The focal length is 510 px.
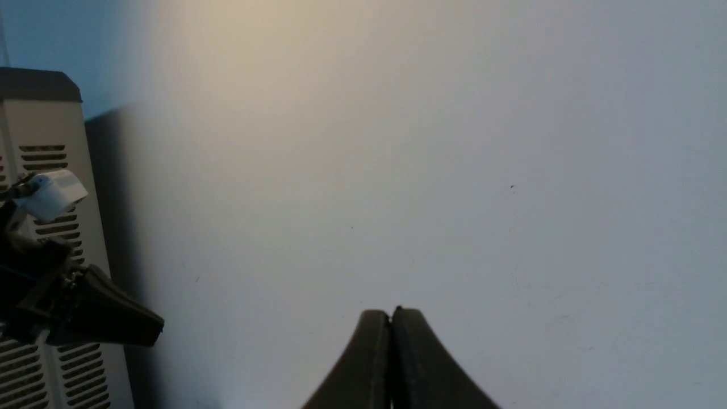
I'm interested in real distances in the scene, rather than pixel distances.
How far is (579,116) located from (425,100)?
0.196 metres

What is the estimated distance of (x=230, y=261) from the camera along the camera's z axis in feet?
3.209

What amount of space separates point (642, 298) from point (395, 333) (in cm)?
54.1

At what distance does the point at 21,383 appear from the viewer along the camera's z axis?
101.8 cm

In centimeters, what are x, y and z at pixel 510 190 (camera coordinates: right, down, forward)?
(16.5, -2.8, 62.5)

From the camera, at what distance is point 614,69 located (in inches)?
21.00

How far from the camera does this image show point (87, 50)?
1166 millimetres

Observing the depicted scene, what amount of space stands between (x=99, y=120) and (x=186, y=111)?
0.333 meters

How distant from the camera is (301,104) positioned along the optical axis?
2.646 ft

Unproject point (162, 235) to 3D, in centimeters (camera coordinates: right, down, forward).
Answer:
(-45.3, 4.6, 110.7)

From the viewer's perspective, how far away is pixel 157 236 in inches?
43.96

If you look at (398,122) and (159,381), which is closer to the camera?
(398,122)

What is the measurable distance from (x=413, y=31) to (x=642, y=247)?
378 mm

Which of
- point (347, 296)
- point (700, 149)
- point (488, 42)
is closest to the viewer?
point (700, 149)

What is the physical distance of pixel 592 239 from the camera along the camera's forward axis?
57.7 cm

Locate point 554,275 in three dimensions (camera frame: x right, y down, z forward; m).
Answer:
(0.212, 0.072, 0.610)

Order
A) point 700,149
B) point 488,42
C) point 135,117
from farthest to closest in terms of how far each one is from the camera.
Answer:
point 135,117 > point 488,42 > point 700,149

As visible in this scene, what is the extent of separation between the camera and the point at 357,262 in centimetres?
79.1

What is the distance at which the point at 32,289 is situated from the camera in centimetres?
37.9

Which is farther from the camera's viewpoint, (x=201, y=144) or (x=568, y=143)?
(x=201, y=144)

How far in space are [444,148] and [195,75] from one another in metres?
0.534

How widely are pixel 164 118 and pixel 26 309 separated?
0.740 meters
